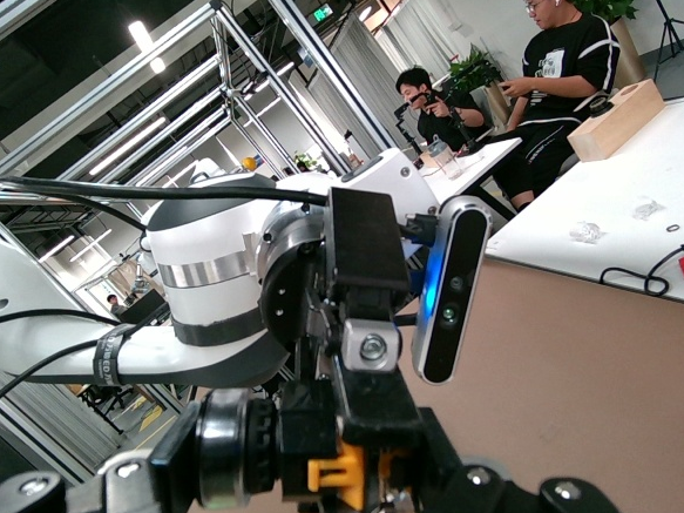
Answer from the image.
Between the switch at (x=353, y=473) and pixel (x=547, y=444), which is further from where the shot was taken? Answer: pixel (x=547, y=444)
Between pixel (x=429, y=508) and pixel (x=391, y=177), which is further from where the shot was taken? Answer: pixel (x=391, y=177)
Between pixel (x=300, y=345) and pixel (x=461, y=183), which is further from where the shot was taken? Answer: pixel (x=461, y=183)
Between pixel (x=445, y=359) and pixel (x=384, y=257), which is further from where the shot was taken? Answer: pixel (x=445, y=359)
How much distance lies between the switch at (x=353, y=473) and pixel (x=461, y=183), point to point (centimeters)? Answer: 217.9
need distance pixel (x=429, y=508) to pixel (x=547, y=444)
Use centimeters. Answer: 65.0
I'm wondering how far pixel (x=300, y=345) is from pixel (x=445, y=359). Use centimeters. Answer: 8.6
